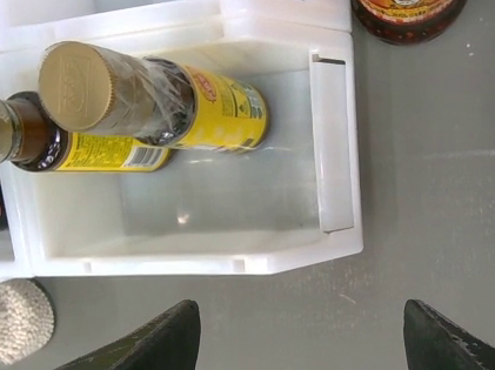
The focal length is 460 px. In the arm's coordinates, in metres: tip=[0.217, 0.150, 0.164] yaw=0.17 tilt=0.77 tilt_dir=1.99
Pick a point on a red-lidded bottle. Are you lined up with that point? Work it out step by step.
Red-lidded bottle: at (405, 1)
Spot straight below the gripper: (350, 257)
Error right in the image ≈ 0.028 m
Error up in the image ≈ 0.119 m
Image right, in the arm's axes = (cos(yaw), sin(yaw)) = (cos(0.17), sin(0.17)) = (0.986, 0.169)
Image up, in the arm's axes = (-sin(yaw), cos(yaw)) = (-0.169, 0.986)
Move = error right × image right + error up × image up = 0.028 × (0.986, 0.169) + 0.119 × (-0.169, 0.986) = (0.007, 0.122) m
Target = tip + move = (0.217, 0.150) + (0.007, 0.122) = (0.224, 0.272) m
Length of the move = √(0.007² + 0.122²) = 0.122 m
Lined up (within 0.02 m)? 0.122 ≥ 0.02, so no
